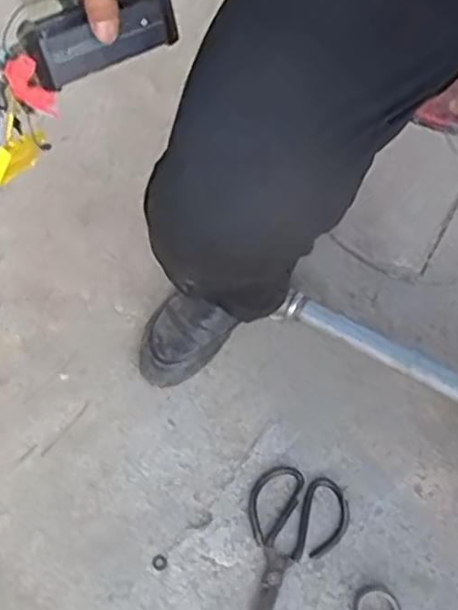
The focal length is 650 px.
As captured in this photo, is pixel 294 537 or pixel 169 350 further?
pixel 169 350

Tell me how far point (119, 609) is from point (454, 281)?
596mm

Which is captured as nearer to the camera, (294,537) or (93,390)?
(294,537)

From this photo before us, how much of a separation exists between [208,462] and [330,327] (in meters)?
0.232

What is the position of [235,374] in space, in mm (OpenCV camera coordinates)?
(8, 92, 831)

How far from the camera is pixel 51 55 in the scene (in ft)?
1.713

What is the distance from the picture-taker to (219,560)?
2.389ft

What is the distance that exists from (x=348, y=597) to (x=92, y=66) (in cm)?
59.4

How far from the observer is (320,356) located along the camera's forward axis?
2.743ft

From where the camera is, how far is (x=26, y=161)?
1.889 ft

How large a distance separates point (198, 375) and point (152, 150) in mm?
394

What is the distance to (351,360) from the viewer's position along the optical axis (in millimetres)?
832

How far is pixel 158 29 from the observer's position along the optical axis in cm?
54.9

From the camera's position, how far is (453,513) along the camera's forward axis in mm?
748

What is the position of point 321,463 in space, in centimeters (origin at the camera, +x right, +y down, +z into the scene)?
(11.3, 19.5, 78.0)

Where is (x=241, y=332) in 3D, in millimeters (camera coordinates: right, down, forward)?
(16, 39, 846)

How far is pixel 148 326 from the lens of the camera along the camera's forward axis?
2.799 feet

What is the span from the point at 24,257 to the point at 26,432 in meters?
0.267

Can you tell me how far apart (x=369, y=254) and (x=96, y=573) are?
54.7 centimetres

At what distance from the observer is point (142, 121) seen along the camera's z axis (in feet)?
3.462
